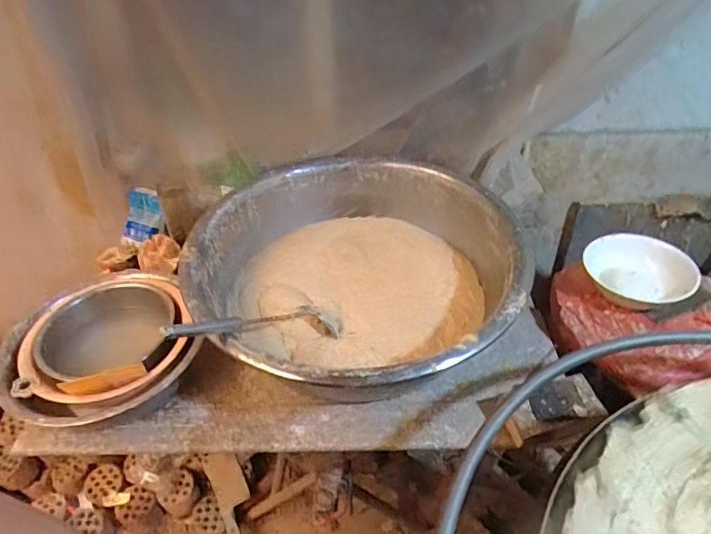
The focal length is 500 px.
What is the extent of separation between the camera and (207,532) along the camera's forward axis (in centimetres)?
127.4

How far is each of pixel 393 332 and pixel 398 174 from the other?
14.94 inches

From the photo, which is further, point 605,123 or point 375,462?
point 375,462

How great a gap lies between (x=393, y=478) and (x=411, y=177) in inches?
34.62

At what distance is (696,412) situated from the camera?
0.574 m

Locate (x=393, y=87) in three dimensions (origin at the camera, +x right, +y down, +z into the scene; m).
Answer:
(0.077, -0.364, 1.014)

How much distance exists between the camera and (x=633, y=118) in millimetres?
1030

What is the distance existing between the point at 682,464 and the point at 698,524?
61 mm

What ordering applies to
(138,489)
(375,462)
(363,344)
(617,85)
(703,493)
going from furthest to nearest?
(375,462) → (138,489) → (617,85) → (363,344) → (703,493)

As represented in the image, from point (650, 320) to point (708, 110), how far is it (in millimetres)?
482

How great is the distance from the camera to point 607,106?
3.289 feet

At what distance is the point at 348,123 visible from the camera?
1088 mm

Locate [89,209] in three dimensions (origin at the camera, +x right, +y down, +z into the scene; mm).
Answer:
(-631, -137, 1185)

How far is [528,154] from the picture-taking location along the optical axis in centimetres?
106.9

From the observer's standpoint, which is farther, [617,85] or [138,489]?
[138,489]

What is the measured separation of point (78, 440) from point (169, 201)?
511mm

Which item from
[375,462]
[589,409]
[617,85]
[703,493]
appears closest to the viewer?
[703,493]

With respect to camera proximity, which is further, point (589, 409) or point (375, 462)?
point (375, 462)

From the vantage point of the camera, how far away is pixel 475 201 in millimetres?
1001

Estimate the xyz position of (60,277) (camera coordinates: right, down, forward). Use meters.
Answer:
(-0.797, 0.028, 1.350)

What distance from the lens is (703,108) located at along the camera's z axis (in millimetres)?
1014

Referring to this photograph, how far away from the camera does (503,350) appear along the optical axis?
92.6 centimetres

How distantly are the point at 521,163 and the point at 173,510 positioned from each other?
122.9cm
